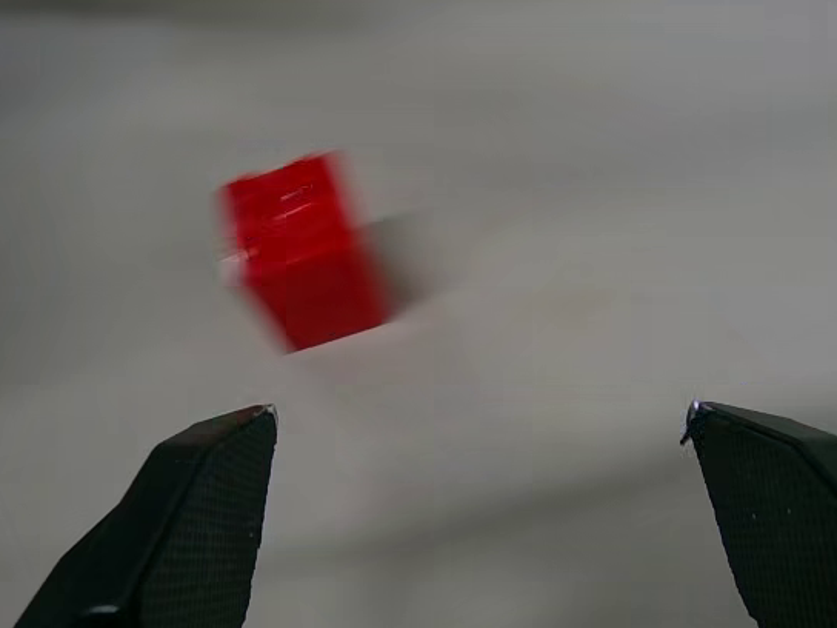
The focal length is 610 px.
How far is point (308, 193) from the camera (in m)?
0.138
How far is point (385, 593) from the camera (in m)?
0.104
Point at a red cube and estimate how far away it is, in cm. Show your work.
Pixel: (305, 267)
Opposite edges: (270, 172), (331, 338)
Apparent size = sqrt((331 - 270)**2 + (338 - 172)**2) = 177 px
Actual size ~ 4.2 cm
Distance = focal length * actual size / apparent size = 610 * 4.2 / 177 = 14.5 cm
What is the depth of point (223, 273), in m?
0.168
